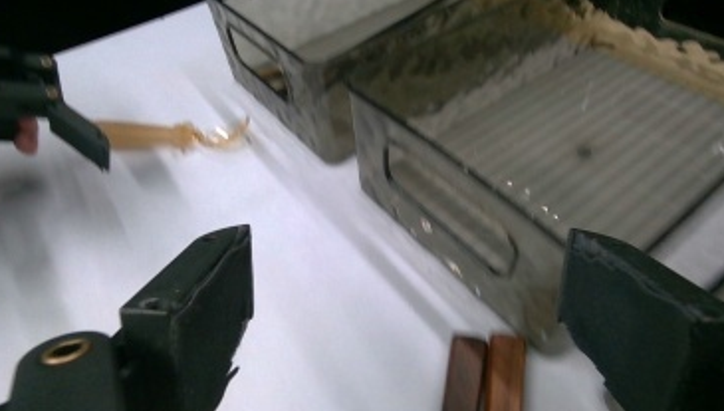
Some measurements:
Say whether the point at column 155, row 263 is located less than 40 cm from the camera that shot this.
Yes

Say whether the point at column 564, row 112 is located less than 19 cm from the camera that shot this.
No

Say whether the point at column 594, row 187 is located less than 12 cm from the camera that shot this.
No

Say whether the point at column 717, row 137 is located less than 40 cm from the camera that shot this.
Yes

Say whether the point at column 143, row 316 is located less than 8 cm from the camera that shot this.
Yes

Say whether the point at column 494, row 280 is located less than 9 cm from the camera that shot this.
No

